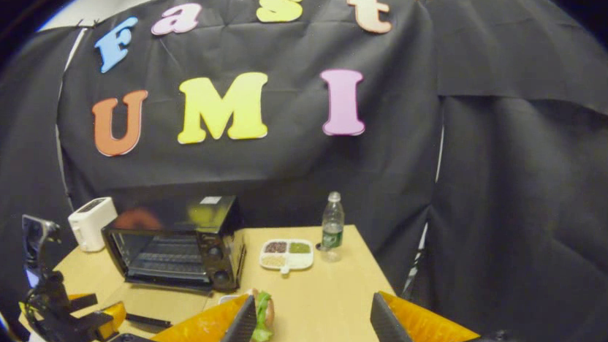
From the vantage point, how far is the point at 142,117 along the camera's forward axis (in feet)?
2.608

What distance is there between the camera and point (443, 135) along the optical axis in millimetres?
821

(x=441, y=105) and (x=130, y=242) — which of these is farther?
(x=441, y=105)

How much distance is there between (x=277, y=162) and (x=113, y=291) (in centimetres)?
75.6

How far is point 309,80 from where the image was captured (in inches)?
32.78

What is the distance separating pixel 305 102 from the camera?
0.844 meters

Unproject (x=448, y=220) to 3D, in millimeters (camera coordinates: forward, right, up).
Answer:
(786, 572, -199)

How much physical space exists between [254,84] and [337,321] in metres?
0.890

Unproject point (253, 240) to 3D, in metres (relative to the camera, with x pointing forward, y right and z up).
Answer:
(0.761, -0.173, -0.265)

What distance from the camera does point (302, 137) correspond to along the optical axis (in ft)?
2.837

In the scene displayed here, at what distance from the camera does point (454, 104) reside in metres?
0.730

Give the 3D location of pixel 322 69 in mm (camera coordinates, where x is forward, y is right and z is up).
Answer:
(823, 69, 443)

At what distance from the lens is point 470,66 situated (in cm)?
59.7

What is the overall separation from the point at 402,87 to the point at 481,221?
0.639 meters

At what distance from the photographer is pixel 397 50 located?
780mm

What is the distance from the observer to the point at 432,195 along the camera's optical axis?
896 mm

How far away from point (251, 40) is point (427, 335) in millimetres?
1029

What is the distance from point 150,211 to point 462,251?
1053 mm

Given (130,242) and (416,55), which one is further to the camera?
(416,55)

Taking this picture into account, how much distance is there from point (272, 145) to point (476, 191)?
75.7cm

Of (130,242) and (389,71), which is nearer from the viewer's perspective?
(130,242)
